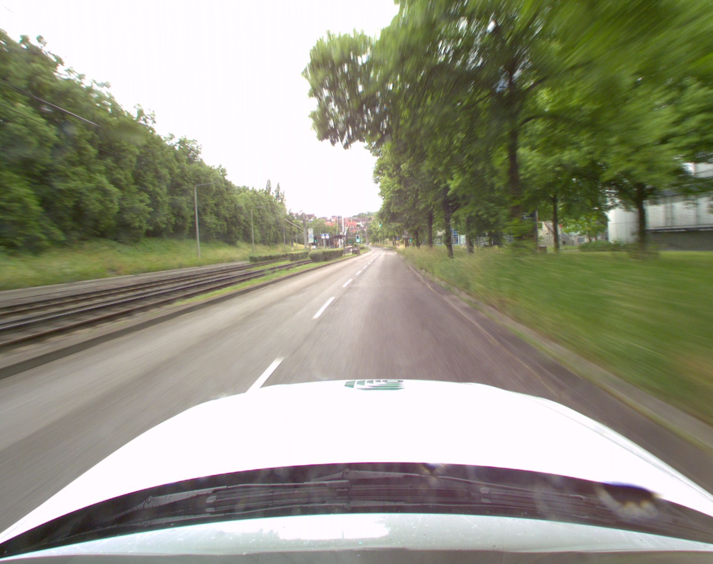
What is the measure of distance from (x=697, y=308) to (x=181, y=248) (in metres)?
54.2

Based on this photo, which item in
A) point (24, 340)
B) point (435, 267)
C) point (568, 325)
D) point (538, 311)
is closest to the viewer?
point (568, 325)

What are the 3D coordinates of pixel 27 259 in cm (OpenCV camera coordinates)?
(-2304, -166, 2623)

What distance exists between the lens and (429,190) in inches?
769

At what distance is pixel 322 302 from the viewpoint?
10.3 metres

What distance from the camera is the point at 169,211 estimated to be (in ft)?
170

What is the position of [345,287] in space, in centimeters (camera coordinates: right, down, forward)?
(-39, 17, 1385)

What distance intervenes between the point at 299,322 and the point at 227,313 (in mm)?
2368

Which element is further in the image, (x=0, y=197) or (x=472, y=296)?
(x=0, y=197)

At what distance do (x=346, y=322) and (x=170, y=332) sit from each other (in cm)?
337

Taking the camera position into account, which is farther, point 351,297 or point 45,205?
point 45,205

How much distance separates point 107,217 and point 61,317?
2812 centimetres

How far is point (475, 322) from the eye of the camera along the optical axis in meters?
6.87

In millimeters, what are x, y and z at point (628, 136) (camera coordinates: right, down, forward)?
(6257, -3265, 7732)

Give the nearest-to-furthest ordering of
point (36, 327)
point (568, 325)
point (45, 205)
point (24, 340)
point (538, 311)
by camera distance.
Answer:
point (568, 325) < point (538, 311) < point (24, 340) < point (36, 327) < point (45, 205)

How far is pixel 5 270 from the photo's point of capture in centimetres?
2280

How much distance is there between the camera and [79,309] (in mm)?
11679

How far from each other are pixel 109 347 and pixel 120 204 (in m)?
39.1

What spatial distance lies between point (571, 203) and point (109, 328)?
25269mm

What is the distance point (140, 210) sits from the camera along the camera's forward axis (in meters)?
39.5

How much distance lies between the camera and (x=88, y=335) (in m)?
6.84

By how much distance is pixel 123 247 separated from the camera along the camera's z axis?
38.9 meters
